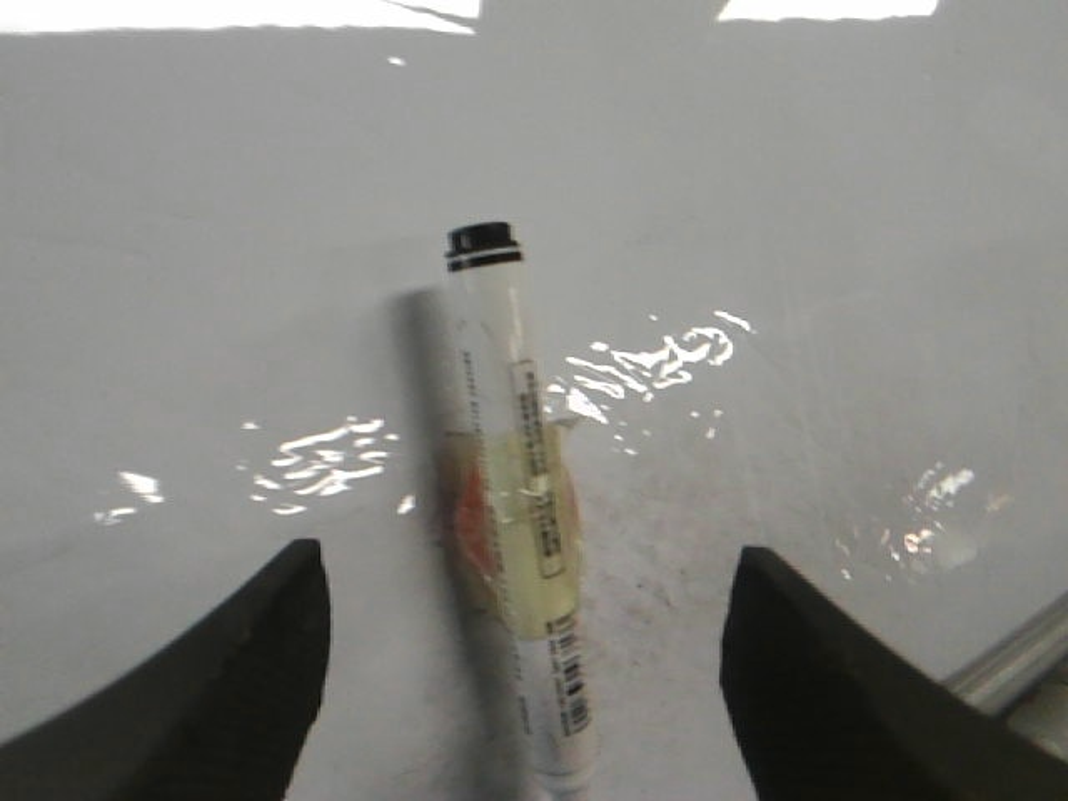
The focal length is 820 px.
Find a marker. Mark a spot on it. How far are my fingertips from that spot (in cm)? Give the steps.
Where the fingertips would meet: at (532, 601), depth ≈ 11.6 cm
Marker: at (531, 543), depth ≈ 16.5 cm
Ahead = object depth - fingertip depth = 16.5 - 11.6 = 4.9 cm
Right of the fingertips ≈ 0.0 cm
Down from the fingertips ≈ 0.2 cm
Straight-line distance = √(ahead² + right² + down²) = √(4.9² + 0.0² + 0.2²) = 4.9 cm
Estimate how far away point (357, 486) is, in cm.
17.4
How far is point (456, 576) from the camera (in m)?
0.185
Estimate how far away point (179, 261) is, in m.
0.158
